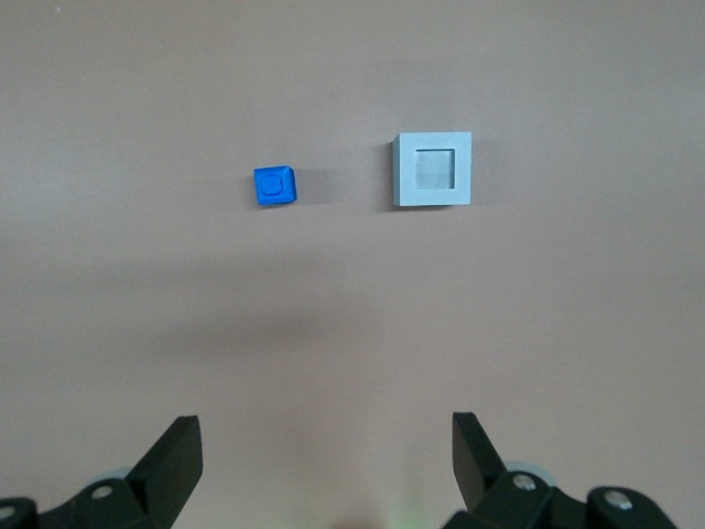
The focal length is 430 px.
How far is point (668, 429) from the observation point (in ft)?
2.26

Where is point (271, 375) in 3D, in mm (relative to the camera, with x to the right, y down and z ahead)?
(-132, 170, 654)

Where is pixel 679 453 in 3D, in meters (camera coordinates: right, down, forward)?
(0.532, 0.312, 0.696)

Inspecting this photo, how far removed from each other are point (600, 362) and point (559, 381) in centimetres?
7.2

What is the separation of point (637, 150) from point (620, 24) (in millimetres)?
174

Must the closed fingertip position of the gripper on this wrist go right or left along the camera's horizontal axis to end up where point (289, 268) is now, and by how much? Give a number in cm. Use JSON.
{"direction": "left", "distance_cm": 9.1}

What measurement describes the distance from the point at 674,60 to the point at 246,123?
610mm

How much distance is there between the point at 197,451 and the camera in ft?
0.46

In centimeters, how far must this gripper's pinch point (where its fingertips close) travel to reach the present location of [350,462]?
58.9

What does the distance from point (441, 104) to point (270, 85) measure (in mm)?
239

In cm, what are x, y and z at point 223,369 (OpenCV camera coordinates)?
(-20.6, 16.1, 65.0)

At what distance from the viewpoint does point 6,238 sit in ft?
2.00

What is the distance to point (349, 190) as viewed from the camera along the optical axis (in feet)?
2.00

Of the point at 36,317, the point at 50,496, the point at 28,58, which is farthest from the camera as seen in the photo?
the point at 50,496

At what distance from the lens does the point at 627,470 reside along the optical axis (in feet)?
2.29

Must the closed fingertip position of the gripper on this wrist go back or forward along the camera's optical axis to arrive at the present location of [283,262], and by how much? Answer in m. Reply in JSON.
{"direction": "forward", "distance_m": 0.471}

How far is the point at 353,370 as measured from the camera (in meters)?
0.66

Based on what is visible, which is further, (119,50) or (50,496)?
(50,496)

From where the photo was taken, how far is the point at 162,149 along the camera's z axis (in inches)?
23.42

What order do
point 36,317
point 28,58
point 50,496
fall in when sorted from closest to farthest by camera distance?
point 28,58 < point 36,317 < point 50,496

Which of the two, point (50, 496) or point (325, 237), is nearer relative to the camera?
point (325, 237)

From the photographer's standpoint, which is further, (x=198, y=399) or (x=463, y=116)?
(x=198, y=399)

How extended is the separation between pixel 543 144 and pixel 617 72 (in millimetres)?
142

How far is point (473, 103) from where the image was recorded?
596 millimetres

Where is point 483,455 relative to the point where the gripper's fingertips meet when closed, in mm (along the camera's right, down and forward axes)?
(43, -3, -45)

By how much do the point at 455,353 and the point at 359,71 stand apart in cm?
43.7

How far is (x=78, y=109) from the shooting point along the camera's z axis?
583 mm
